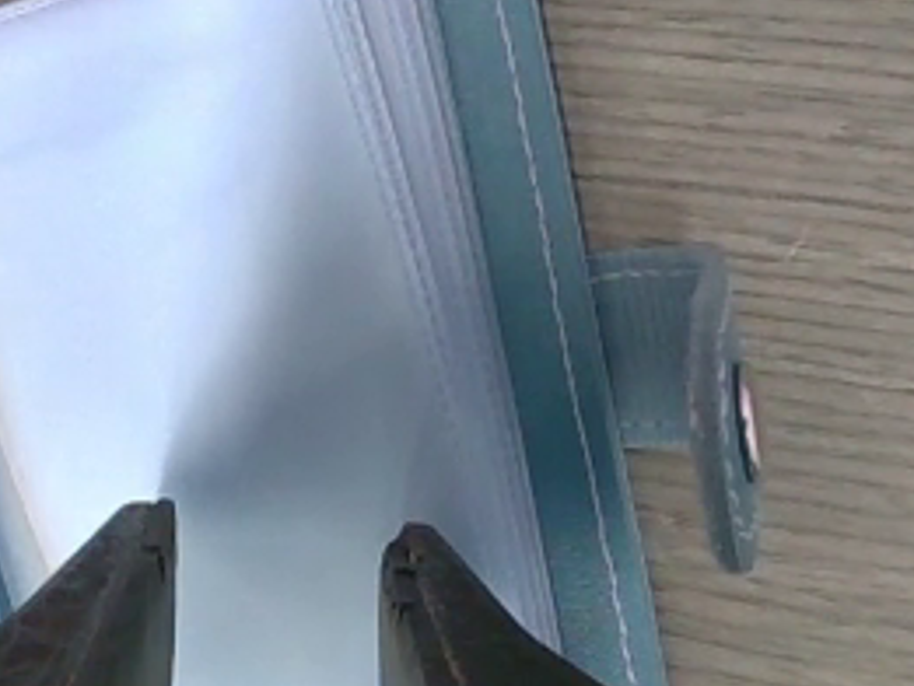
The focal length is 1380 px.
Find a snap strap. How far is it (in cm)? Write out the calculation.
Position in the image: (716, 407)
Edge pixels: (618, 421), (749, 399)
Size in the image = √((749 − 618)² + (421 − 399)²) = 133 px
Physical size ≈ 1.4 cm
Distance = focal length × physical size / size in the image = 1380 × 1.4 / 133 = 14.5 cm
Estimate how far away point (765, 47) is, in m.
0.139
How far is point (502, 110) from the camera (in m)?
0.142
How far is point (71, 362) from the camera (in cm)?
15.7
